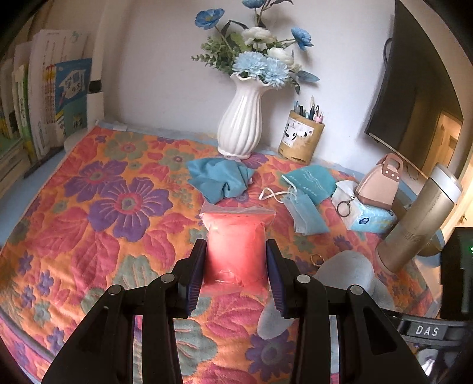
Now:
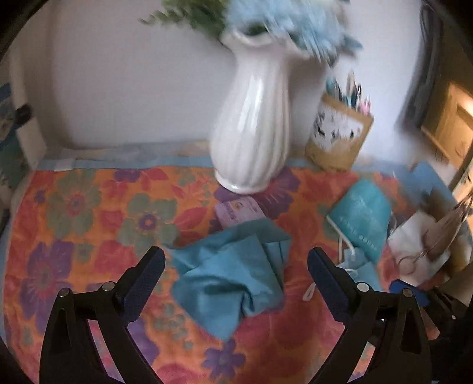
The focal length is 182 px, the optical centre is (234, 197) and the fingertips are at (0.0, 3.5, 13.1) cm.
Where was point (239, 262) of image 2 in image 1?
[224, 168]
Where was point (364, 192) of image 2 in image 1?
[315, 171]
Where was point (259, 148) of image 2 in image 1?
[241, 131]
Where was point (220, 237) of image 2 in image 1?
[217, 162]
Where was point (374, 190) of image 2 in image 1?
[322, 171]
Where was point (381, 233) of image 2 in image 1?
[324, 191]
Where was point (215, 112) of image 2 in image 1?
[221, 118]
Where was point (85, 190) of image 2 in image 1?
[135, 142]
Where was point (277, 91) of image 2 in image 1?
[253, 103]
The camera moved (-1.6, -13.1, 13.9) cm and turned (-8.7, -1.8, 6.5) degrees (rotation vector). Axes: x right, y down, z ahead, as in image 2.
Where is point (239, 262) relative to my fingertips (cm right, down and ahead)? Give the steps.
In image 1: (224, 168)
Lens distortion: small
With the camera's turn undone = (224, 168) rotated by (8.7, 1.8, -6.5) degrees = (225, 140)
Parallax in y = 140 - 262 = -122 px
Pixels from centre = 140 - 197 = -57 px
Depth = (focal length * move down - pixels from centre * move ahead) / parallax = (182 * (-13.1) - (-57) * 13.9) / (-122) = (-2384.2 - (-792.3)) / (-122) = -1591.9 / (-122) = 13.0 cm
Right of the camera ≈ 0.3 cm
Down from the camera ≈ 4.9 cm
Offset = (right, down, depth) - fingertips = (0.3, 4.9, 13.0) - (0.0, 3.5, 13.1) = (0.3, 1.4, -0.1) cm
Between the fingers? maybe
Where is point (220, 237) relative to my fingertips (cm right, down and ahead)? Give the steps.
In image 1: (217, 162)
Lens distortion: small
With the camera's turn undone = (217, 162) rotated by (8.7, 1.8, -6.5) degrees = (217, 134)
Parallax in y = 134 - 237 = -103 px
Pixels from centre = 134 - 197 = -63 px
Depth = (focal length * move down - pixels from centre * move ahead) / parallax = (182 * (-13.1) - (-63) * 13.9) / (-103) = (-2384.2 - (-875.7)) / (-103) = -1508.5 / (-103) = 14.6 cm
Right of the camera = (x - centre x) * depth / focal length = (220 - 234) * 14.6 / 182 = -1.1 cm
Down from the camera = (y - centre y) * depth / focal length = (237 - 197) * 14.6 / 182 = 3.2 cm
Offset = (right, down, depth) - fingertips = (-1.1, 3.2, 14.6) - (0.0, 3.5, 13.1) = (-1.1, -0.3, 1.5) cm
Between the fingers? no
